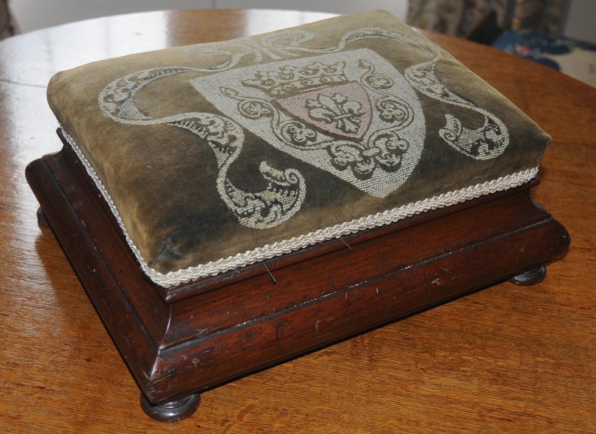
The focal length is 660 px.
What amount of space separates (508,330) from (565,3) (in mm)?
2030

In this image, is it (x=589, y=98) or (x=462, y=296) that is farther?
(x=589, y=98)

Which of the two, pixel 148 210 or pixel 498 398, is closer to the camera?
pixel 148 210

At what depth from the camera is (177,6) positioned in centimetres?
270

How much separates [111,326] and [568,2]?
2.36 meters

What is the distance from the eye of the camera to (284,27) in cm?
149

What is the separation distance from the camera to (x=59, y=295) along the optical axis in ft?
2.90

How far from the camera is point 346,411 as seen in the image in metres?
0.76

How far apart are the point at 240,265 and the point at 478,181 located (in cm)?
32

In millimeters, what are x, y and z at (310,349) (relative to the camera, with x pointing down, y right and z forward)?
(160, 15, 799)

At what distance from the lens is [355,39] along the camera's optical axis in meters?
0.98

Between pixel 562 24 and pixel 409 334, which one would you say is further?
pixel 562 24

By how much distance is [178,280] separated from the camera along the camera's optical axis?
2.22 feet

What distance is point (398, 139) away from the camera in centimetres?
78

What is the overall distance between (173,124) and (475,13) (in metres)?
1.98

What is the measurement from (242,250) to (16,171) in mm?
562

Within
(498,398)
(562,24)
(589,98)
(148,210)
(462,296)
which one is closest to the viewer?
(148,210)

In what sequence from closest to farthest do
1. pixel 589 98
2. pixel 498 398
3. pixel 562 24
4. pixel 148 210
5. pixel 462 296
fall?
1. pixel 148 210
2. pixel 498 398
3. pixel 462 296
4. pixel 589 98
5. pixel 562 24

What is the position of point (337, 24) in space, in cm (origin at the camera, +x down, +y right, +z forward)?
(-30, 6, 104)

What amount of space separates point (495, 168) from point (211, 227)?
379mm

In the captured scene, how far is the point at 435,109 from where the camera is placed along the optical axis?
0.83m

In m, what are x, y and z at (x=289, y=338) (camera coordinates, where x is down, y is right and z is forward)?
(0.14, -0.01, 0.75)

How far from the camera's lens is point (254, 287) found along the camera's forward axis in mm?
744
